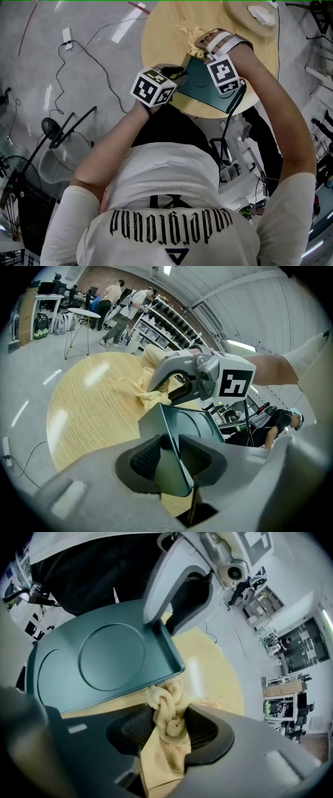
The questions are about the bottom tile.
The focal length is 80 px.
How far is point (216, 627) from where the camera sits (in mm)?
1410

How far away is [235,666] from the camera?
135.0cm

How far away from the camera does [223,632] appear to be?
4.706 ft

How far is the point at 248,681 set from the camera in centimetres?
139.0

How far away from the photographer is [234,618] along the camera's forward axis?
1.707 m

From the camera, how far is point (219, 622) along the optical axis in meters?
1.472

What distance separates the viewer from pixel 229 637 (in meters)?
1.455

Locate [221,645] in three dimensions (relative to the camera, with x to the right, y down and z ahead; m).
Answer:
(1.034, -0.366, 1.343)

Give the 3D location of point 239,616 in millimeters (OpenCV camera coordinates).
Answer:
(2275, -1531, 1838)

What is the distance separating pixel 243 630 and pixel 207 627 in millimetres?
1598

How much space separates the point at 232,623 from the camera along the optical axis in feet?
5.301

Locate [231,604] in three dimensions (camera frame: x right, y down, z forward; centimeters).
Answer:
(185.7, -176.3, 163.4)

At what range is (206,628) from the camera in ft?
4.388
